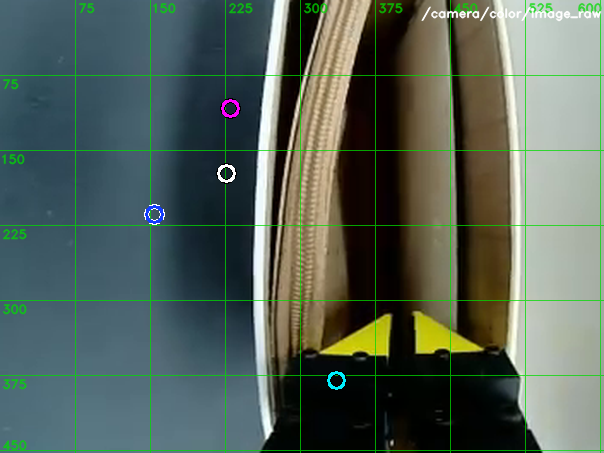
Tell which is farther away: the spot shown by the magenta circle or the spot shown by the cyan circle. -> Farther: the spot shown by the magenta circle
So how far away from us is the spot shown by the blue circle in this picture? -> 16.1 centimetres.
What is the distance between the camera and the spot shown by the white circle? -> The spot shown by the white circle sits about 17.8 centimetres away.
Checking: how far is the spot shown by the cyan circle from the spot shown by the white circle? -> Best guess: 12.7 centimetres.
